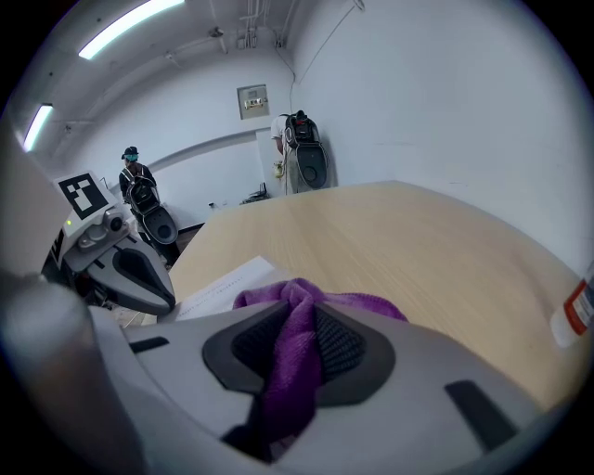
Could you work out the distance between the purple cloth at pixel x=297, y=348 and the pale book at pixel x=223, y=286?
Around 12.0 cm, point to point.

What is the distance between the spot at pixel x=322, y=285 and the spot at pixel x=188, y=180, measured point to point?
Straight line: 310.7 cm.

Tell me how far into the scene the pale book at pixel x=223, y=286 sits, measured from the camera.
That's 15.4 cm.

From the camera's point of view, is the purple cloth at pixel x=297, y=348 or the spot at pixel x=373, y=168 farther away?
The spot at pixel x=373, y=168, I'd say.

